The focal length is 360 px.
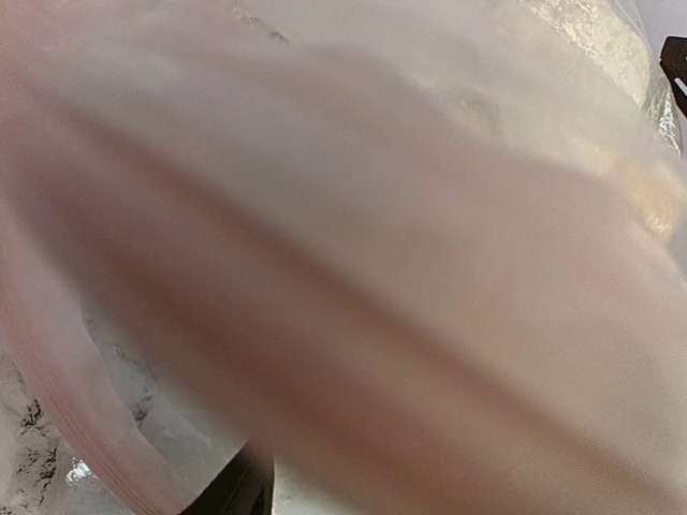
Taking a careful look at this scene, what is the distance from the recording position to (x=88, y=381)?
8.8 centimetres

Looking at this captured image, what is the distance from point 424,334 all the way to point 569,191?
0.124 meters

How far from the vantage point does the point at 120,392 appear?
92mm

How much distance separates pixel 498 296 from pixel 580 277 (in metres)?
0.061

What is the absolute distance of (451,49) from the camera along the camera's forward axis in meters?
0.159

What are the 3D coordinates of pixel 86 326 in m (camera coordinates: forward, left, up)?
(0.090, 0.081, -0.019)

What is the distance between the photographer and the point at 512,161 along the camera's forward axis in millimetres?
164

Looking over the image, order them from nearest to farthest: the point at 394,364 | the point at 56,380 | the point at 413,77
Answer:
the point at 56,380 → the point at 394,364 → the point at 413,77

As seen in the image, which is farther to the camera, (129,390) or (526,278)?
(526,278)

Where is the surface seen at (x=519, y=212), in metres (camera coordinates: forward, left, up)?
(0.159, -0.081, 0.025)

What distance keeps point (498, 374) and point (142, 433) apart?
0.137 metres

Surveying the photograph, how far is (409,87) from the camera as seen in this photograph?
147 mm

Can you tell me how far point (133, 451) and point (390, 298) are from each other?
0.102 meters

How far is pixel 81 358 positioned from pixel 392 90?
0.155m

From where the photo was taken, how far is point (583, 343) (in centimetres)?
15.7

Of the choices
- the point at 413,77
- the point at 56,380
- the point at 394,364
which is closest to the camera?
the point at 56,380

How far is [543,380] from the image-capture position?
0.481 feet

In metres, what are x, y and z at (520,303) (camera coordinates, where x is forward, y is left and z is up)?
(0.149, -0.076, -0.017)

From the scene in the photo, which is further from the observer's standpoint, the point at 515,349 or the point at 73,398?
the point at 515,349

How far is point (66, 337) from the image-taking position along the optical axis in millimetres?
86

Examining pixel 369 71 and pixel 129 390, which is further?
pixel 369 71

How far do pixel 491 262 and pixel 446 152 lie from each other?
0.168 feet

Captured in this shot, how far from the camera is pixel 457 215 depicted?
0.479 feet
